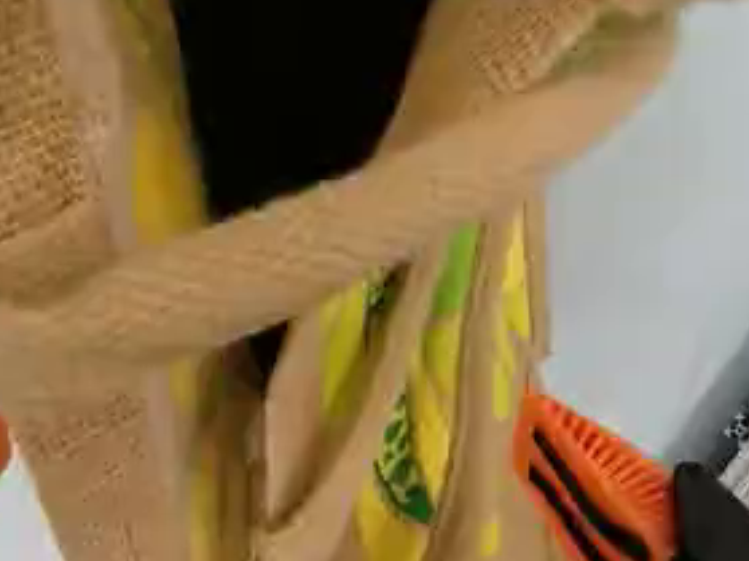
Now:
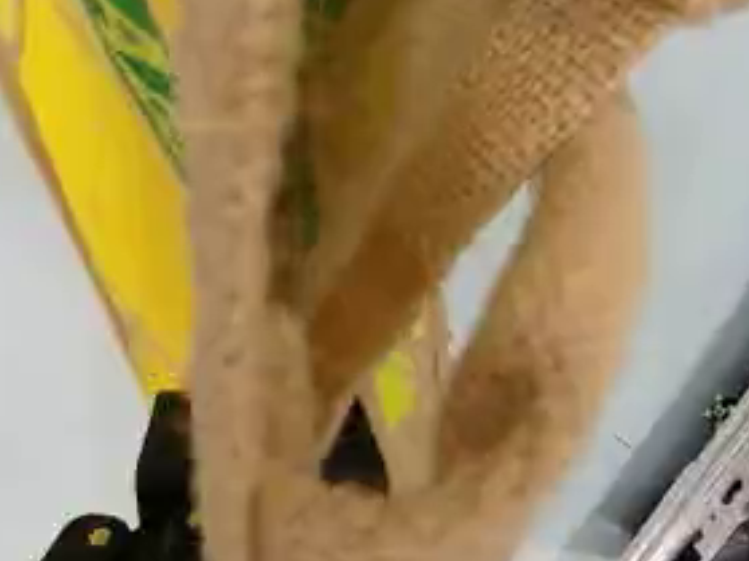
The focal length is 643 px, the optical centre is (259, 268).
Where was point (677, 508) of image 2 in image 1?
hidden
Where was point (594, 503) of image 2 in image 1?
hidden
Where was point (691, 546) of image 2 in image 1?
out of view
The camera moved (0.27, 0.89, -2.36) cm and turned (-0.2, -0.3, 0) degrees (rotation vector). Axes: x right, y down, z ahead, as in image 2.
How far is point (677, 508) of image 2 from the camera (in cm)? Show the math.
Match in image 1: hidden, so can't triangulate
Depth by eye ≈ 49.1 cm
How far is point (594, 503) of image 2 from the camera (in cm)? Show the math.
Match in image 1: hidden, so can't triangulate
Depth by eye ≈ 57.3 cm
